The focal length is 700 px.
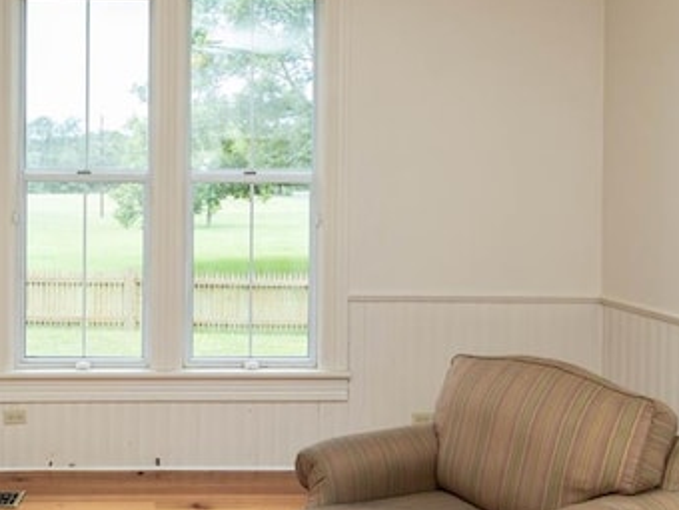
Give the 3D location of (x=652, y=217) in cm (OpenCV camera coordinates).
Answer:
(133, -18, 333)

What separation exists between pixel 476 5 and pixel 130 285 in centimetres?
220

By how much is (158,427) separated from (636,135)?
8.54ft

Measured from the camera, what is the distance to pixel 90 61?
3.25 meters

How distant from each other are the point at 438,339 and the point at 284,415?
33.2 inches

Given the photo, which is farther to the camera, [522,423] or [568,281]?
[568,281]

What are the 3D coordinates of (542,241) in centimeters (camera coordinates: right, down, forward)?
(97, -8, 368)

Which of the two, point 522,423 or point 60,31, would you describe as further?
point 60,31

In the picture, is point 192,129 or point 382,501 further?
point 192,129

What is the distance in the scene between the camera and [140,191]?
3351 mm

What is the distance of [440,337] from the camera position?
3630mm

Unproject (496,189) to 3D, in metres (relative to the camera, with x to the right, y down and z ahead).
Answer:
(0.75, -0.33, 3.62)

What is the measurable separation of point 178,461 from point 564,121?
8.27ft

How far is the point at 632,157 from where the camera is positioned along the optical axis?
3.45 meters

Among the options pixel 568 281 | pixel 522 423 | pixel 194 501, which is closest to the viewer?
pixel 522 423

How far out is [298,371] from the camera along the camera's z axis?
3.50 m

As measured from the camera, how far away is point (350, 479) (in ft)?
7.26

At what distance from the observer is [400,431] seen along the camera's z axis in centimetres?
240

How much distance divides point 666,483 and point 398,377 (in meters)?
1.65

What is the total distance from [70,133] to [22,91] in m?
0.31

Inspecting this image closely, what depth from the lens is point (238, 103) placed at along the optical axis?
11.2 feet

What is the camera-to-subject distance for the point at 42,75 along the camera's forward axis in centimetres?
322

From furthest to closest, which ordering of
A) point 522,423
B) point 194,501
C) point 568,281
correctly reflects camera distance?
point 568,281 → point 194,501 → point 522,423
